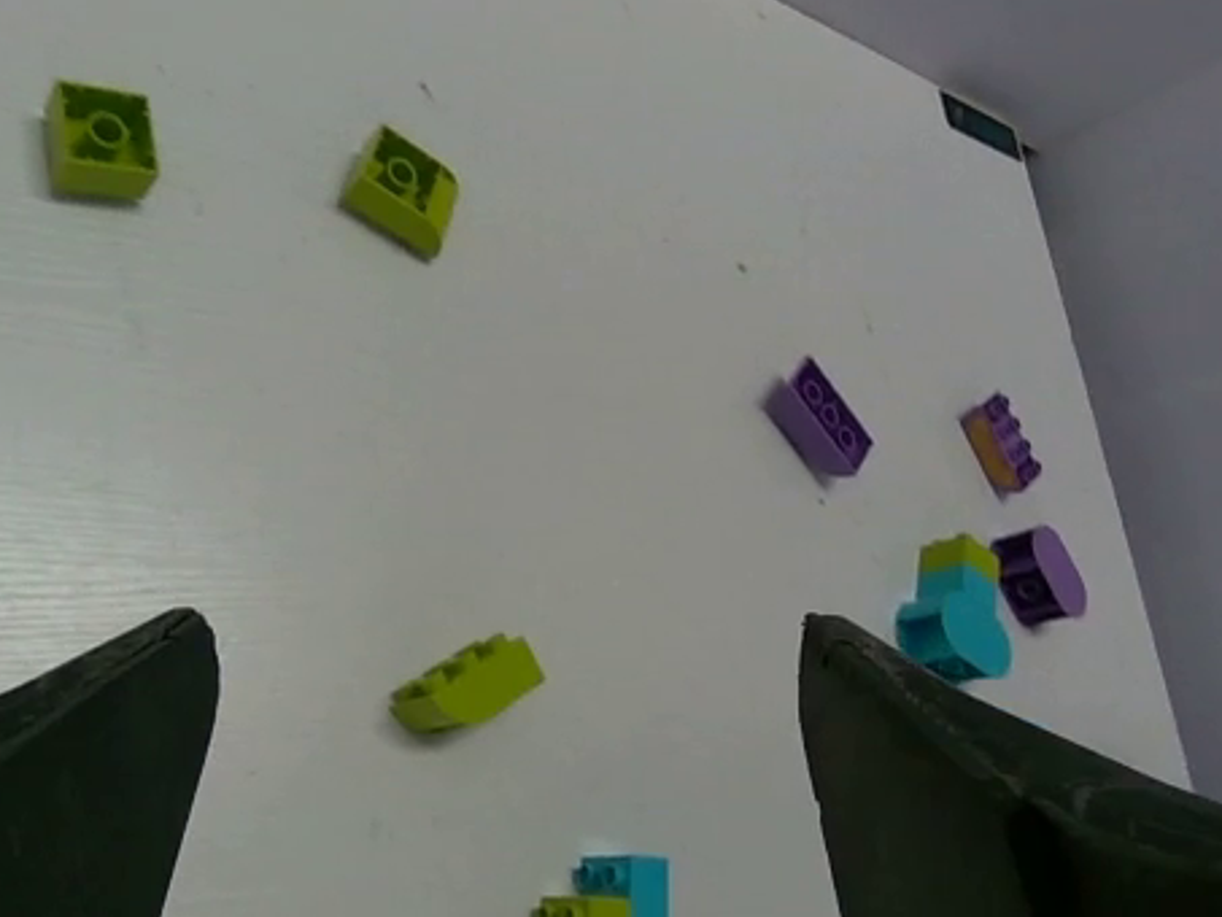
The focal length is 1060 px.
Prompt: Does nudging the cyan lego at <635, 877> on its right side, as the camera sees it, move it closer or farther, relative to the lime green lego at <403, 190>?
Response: closer

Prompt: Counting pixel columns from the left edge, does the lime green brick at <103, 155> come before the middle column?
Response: yes

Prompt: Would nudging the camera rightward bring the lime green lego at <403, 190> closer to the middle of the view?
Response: no

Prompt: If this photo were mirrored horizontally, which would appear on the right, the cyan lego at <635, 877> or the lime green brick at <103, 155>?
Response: the lime green brick

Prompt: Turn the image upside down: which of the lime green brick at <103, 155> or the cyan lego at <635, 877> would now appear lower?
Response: the lime green brick

